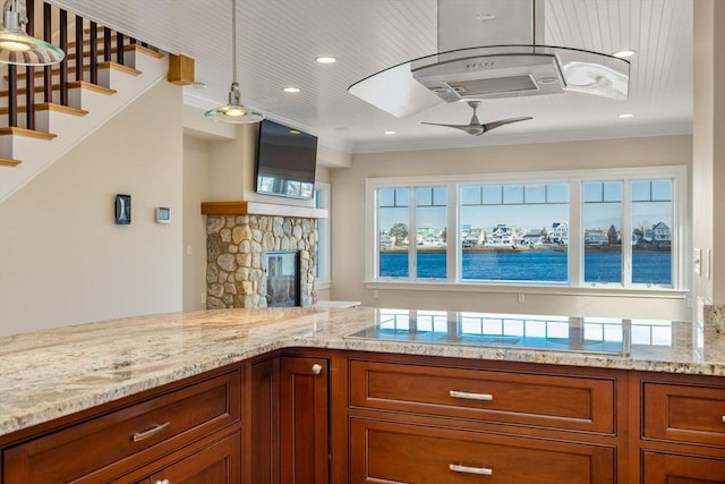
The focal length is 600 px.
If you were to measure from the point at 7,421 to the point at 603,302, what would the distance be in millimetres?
7091

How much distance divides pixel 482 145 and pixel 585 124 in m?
1.34

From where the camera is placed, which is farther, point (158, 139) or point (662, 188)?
point (662, 188)

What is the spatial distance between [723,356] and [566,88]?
3.74ft

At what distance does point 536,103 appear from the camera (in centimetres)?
582

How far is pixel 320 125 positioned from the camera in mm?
7035

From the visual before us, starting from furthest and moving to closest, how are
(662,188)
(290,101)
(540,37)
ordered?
(662,188) > (290,101) > (540,37)

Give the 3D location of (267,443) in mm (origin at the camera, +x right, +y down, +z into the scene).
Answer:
(-351, 747, 2238)

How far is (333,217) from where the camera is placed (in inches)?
338

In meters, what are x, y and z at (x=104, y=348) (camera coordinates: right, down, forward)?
(-0.86, 0.35, 2.01)

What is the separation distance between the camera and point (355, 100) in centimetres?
571

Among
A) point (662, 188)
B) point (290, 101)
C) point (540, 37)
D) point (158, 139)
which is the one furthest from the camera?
point (662, 188)

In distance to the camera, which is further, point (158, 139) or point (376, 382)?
point (158, 139)

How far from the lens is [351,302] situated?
8.34 metres

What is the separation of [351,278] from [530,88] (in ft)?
20.6

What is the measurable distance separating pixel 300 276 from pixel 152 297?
3038mm

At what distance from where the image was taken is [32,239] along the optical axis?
11.5ft

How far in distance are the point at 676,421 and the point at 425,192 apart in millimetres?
6547

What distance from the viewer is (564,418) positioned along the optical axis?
1961 millimetres

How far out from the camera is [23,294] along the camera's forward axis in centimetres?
347

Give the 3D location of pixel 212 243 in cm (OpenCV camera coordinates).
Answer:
(-155, 1, 623)

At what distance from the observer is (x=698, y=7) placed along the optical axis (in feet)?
9.45

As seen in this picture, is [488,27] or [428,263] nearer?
[488,27]
